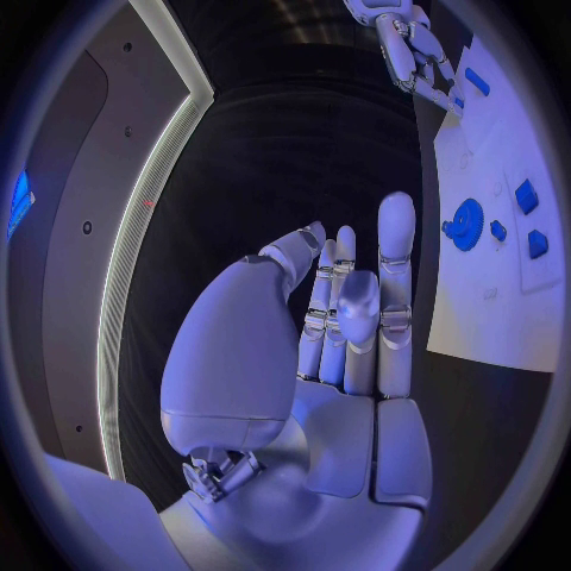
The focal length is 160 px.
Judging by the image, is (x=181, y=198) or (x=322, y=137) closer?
(x=322, y=137)

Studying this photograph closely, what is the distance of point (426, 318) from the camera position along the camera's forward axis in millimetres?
222

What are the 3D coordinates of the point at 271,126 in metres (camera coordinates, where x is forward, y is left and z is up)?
(0.741, 0.087, 0.715)

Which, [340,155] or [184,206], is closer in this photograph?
[340,155]

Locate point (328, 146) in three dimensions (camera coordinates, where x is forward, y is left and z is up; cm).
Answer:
(60.2, -18.3, 49.1)

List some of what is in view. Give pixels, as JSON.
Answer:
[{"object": "white board", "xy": [493, 284]}]

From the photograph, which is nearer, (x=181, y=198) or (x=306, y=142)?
(x=306, y=142)

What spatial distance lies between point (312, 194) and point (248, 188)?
30.8cm

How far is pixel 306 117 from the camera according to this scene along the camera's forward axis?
67.6cm

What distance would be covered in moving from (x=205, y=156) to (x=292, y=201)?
80.4cm

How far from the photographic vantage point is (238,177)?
73.7 cm

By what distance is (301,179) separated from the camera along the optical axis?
0.616 m

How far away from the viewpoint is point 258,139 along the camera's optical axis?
75.2 cm

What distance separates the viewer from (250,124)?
2.685 ft

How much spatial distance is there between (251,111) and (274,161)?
55.1 cm

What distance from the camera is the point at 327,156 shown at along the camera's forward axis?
1.958 ft

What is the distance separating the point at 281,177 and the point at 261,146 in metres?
0.253

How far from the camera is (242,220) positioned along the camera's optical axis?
67.5 centimetres
